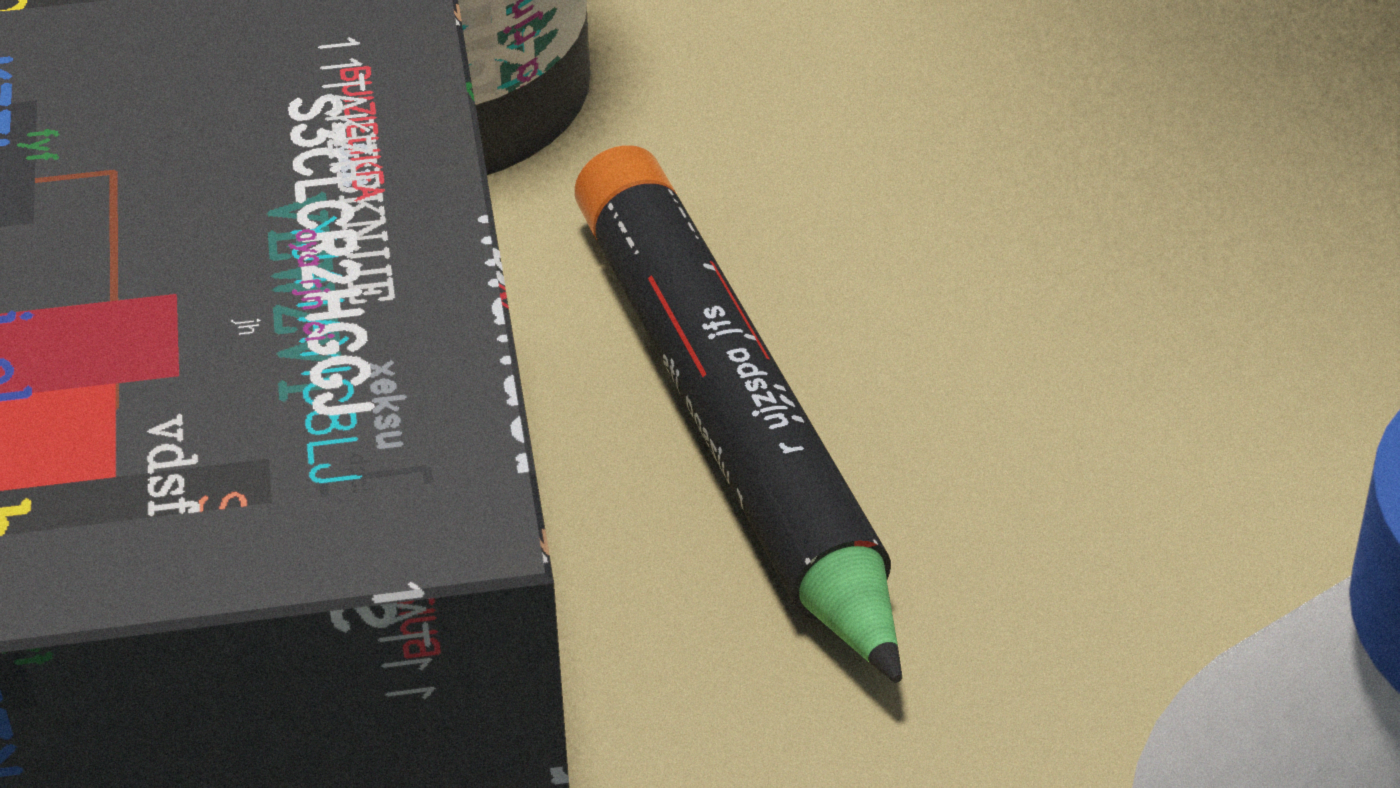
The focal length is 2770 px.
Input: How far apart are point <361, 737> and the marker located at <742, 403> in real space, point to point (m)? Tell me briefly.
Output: Measured point to point, point <361, 737> and the marker located at <742, 403> are 0.115 metres apart.
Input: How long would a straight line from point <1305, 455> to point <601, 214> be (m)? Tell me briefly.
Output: The real-world distance between point <1305, 455> and point <601, 214> is approximately 0.114 metres.
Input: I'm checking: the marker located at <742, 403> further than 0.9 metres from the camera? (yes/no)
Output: No.
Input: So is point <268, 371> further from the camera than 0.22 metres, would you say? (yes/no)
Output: Yes.
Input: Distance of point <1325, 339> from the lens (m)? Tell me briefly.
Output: The camera sees point <1325, 339> at a depth of 0.426 metres.
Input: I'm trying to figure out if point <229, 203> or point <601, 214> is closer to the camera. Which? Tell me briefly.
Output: Comparing how far point <229, 203> and point <601, 214> are from the camera, the nearer is point <229, 203>.
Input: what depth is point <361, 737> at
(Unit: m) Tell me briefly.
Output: Relative to the camera, point <361, 737> sits at a depth of 0.295 metres.
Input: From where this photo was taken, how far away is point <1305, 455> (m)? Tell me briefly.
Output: The distance from the camera to point <1305, 455> is 0.407 metres.
